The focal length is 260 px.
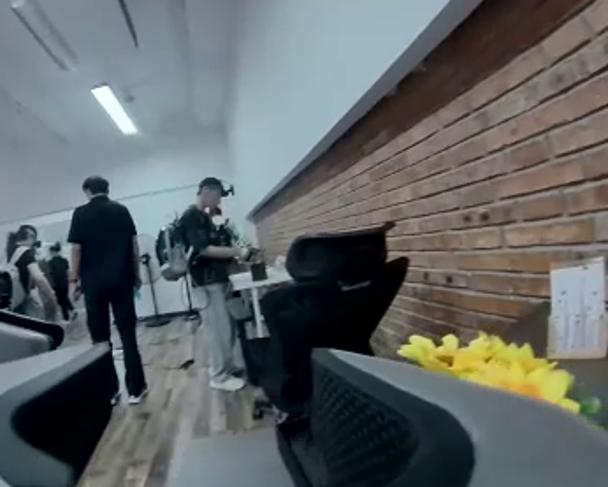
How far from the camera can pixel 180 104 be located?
285.5cm

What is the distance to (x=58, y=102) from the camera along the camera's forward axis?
6.409 feet

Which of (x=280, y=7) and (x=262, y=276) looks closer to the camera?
(x=280, y=7)

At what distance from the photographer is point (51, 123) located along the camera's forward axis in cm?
224.7

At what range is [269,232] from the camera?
115.87 inches

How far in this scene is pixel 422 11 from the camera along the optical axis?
0.525 meters

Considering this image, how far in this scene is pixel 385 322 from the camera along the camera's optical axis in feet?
4.003

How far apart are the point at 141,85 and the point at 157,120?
0.846 m

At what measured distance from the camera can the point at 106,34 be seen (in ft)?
4.638

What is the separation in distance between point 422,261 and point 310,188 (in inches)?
37.90

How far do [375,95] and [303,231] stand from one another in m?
1.248

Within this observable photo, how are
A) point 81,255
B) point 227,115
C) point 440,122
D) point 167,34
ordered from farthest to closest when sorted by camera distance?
point 227,115, point 167,34, point 81,255, point 440,122

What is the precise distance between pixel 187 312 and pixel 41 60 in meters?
3.473

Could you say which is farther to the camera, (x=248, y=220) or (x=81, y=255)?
(x=248, y=220)

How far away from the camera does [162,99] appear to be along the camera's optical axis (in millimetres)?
2623

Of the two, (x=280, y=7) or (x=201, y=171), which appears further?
(x=201, y=171)

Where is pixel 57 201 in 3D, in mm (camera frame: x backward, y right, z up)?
(-2679, -3454, 575)

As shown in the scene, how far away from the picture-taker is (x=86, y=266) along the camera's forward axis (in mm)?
1304

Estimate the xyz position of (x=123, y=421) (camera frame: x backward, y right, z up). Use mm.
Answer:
(-1208, -985, -1125)

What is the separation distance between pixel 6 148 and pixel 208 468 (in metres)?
5.047

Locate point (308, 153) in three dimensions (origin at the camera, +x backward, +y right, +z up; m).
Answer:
(-1.354, 0.036, 0.454)

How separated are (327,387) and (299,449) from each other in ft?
0.887

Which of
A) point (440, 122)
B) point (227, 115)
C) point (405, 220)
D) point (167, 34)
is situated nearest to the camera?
point (440, 122)
